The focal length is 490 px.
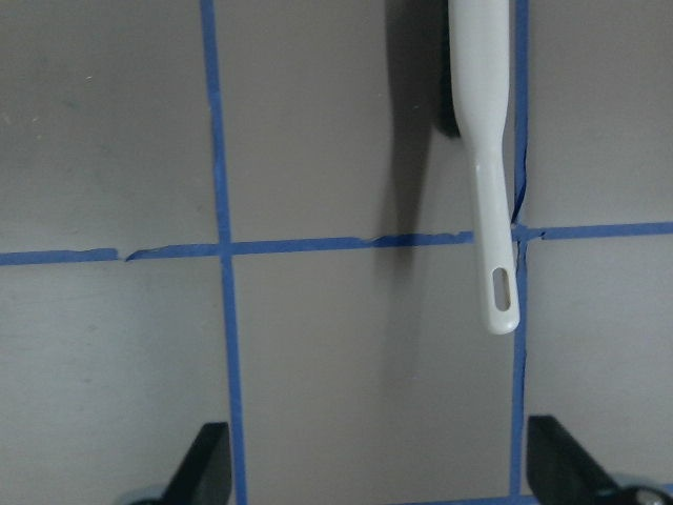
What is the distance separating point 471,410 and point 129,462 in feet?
0.97

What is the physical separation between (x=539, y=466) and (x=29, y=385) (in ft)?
1.35

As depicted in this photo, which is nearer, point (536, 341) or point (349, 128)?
point (349, 128)

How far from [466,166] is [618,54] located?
14.3 cm

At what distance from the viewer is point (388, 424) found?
41.9cm

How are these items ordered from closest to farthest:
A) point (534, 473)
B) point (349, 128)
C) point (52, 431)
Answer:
point (534, 473) < point (349, 128) < point (52, 431)

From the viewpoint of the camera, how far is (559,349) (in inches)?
16.26

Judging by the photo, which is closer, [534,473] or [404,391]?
[534,473]

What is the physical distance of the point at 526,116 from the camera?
38.0 centimetres

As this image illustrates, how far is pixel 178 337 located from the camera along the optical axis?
0.40 metres

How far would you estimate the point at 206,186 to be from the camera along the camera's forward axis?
37.9 centimetres

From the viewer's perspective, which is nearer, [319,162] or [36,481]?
[319,162]

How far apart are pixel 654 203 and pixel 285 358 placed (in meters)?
0.33

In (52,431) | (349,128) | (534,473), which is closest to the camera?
(534,473)

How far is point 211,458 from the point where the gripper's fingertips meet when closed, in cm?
5.7

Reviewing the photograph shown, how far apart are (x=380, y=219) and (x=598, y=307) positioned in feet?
0.65

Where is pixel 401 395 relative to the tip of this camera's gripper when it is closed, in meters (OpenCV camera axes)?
(0.042, 0.062, 0.254)

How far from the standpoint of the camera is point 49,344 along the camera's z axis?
0.40 metres

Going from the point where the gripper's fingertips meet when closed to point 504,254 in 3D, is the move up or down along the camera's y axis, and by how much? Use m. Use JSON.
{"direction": "up", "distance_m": 0.058}

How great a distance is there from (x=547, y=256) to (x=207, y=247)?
27.5cm

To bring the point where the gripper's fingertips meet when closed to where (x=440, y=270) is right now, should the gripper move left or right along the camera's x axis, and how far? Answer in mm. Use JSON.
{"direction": "right", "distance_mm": 71}

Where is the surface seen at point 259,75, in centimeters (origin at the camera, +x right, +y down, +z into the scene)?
(-5.9, -13.4, 36.6)

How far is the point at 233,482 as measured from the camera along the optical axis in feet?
1.39

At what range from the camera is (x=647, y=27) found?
37.1 cm

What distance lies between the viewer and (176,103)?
14.44 inches

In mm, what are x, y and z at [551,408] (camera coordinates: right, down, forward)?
(185, 134, 422)

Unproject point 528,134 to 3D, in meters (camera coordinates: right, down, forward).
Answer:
(0.149, -0.094, 0.382)
